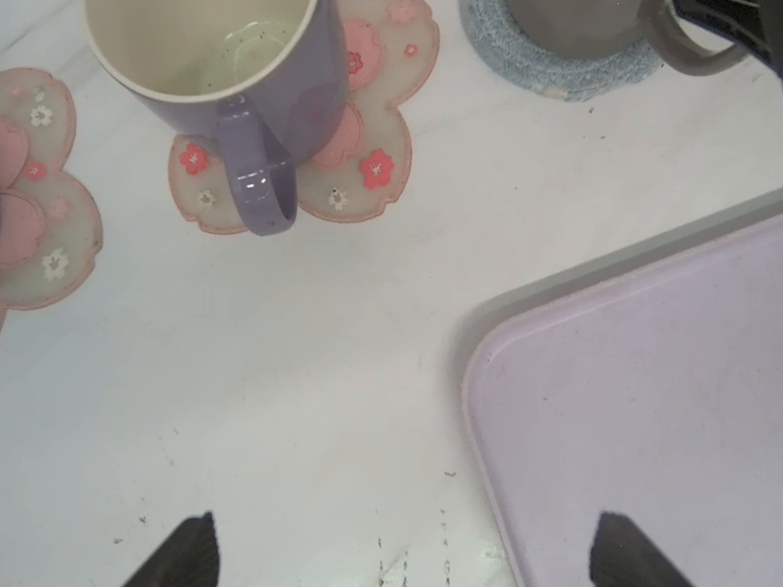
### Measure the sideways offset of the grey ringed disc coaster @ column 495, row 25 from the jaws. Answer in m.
right 0.044

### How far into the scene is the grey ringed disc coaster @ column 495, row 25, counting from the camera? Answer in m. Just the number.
0.269

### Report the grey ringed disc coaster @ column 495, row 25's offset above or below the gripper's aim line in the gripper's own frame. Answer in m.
up 0.057

